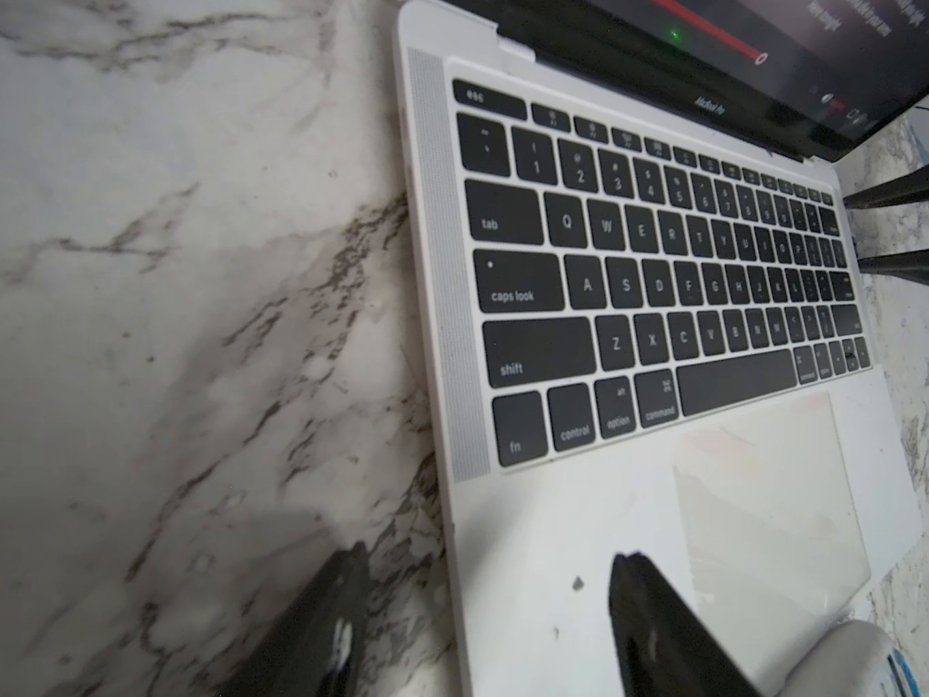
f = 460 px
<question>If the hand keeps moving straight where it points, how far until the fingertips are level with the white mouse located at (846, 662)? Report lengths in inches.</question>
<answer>The along-axis distance from the fingertips to the white mouse located at (846, 662) works out to 1.3 inches.</answer>
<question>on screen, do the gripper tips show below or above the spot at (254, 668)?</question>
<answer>The gripper tips appear above the spot at (254, 668) in the picture.</answer>
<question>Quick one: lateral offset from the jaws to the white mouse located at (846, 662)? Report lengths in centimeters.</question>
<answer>Compared with the fingertips, the white mouse located at (846, 662) sits off to the side by 13.3 centimeters right.</answer>
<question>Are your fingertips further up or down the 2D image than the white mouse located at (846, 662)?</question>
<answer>The fingertips are further up in the 2D image.</answer>
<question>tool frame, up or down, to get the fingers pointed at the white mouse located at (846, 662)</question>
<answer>For pointing at the white mouse located at (846, 662), the required vertical shift in the gripper frame is down.</answer>
